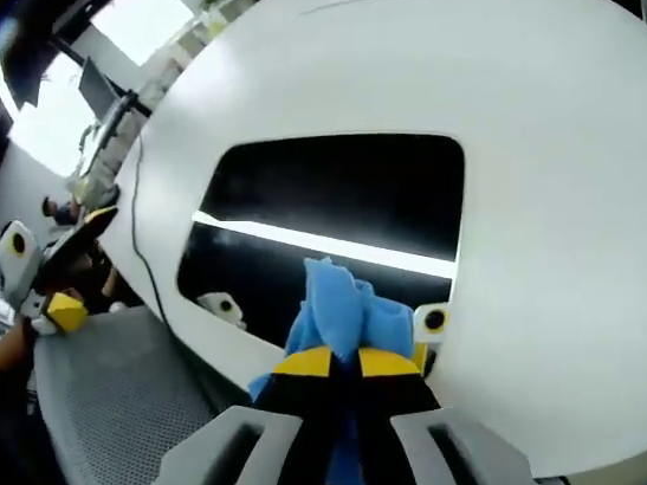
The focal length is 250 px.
> Please report the distance between the lens and the spot at pixel (353, 336). Give it in millimeters.
103
> Please report the distance between the lens and the blue cloth at (338, 312). Give it in millimeters.
108
> Please report the distance between the lens and the spot at pixel (167, 418). Give it in millimeters.
133
